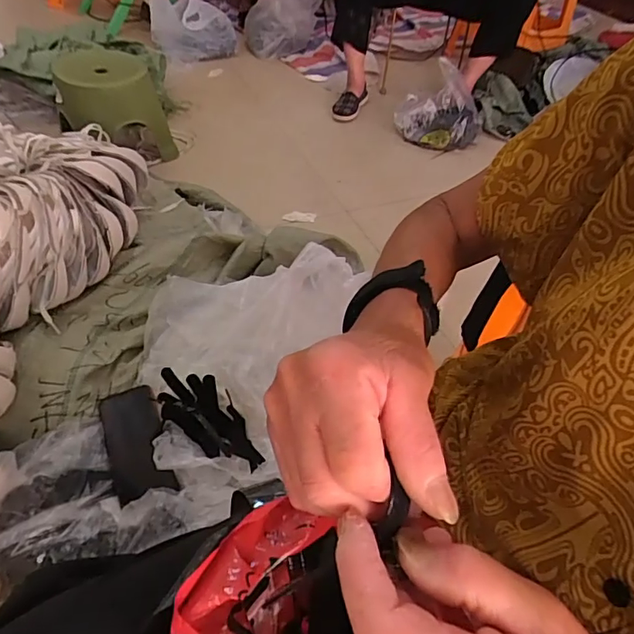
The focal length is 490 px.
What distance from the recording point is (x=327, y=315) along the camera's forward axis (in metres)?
0.759

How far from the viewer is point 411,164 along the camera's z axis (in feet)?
4.944

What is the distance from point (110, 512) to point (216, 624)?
17.61 inches

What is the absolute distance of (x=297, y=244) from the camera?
0.897 metres

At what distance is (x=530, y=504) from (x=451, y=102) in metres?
1.465

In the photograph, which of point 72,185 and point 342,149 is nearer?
point 72,185

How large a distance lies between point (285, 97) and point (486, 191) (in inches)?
64.71

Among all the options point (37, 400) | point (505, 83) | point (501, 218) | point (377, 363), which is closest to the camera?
point (377, 363)

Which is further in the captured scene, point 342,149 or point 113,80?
point 342,149

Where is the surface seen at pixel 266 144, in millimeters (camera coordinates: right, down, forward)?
(-161, -550, 1545)

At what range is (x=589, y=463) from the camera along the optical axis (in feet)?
0.829

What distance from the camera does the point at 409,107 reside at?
4.964 ft

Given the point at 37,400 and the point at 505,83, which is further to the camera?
the point at 505,83

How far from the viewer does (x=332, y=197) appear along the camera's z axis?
1.320 m

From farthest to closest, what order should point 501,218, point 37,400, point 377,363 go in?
point 37,400
point 501,218
point 377,363

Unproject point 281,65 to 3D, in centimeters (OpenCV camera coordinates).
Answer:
(-13.9, -99.3, 191.5)

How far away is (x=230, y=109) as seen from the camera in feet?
5.517

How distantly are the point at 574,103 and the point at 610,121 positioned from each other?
0.028m

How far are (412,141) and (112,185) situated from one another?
3.551 feet

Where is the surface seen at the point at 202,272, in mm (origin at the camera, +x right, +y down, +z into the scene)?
(-209, -82, 890)

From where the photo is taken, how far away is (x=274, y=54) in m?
1.981

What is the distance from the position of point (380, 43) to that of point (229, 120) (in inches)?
35.54

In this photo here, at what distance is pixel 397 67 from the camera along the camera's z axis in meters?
1.980
